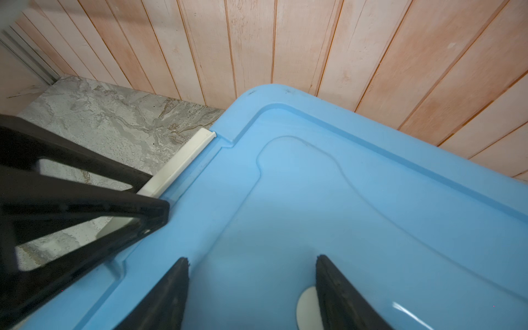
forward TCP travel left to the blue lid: 4cm
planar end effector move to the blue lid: Right: 4cm and up: 2cm
